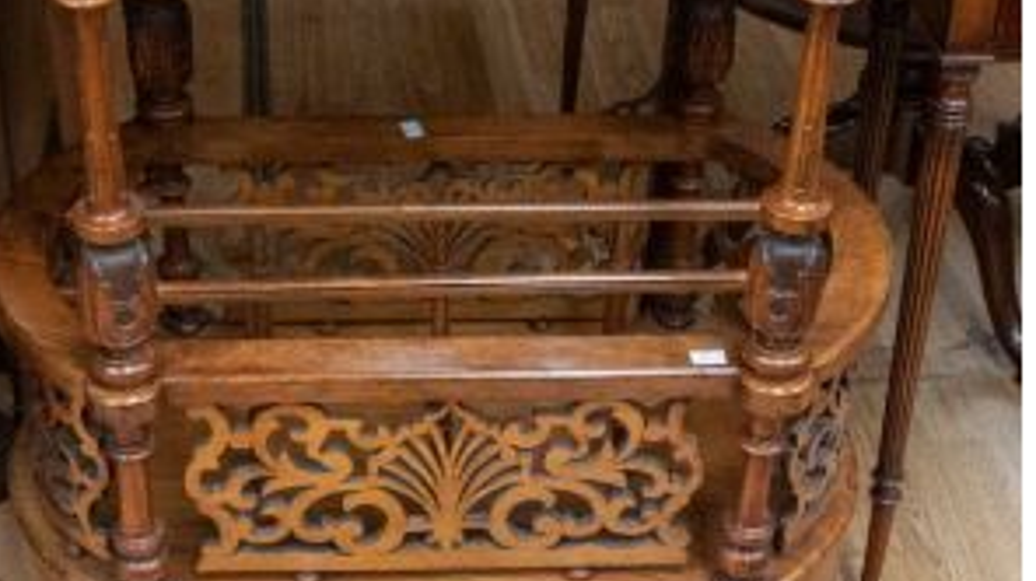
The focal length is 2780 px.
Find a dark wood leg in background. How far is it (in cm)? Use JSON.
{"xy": [915, 306], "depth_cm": 189.4}
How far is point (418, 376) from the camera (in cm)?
170.7
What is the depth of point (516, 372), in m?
1.717
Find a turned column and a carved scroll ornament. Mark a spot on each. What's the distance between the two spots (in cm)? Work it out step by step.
Turned column: at (117, 278), depth ~ 165.4 cm
Carved scroll ornament: at (442, 488), depth ~ 175.4 cm
Gap across the image ~ 23.7 cm
Depth gap = 175.4 - 165.4 = 10.0 cm
Distance = sqrt(gap across the image**2 + depth gap**2) = sqrt(23.7**2 + 10.0**2) = 25.7 cm
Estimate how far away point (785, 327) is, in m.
1.699
